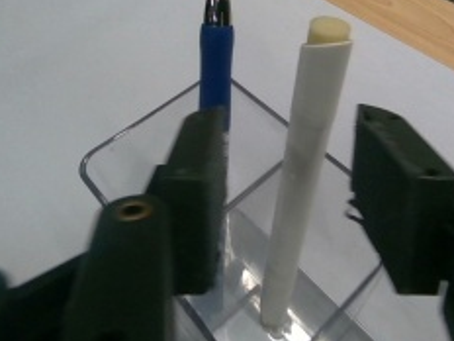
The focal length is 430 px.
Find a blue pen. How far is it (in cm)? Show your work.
Position in the image: (216, 28)
Endpoints: (200, 52), (231, 52)
Size in pixels = 231 - 200 = 31 px
True size ≈ 1.1 cm
Depth = focal length * true size / size in pixels = 430 * 1.1 / 31 = 15.3 cm
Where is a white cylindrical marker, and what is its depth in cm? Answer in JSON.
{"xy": [325, 51], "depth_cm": 10.1}
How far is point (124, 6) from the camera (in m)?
0.354
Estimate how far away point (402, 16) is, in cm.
36.6
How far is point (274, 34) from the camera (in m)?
0.327
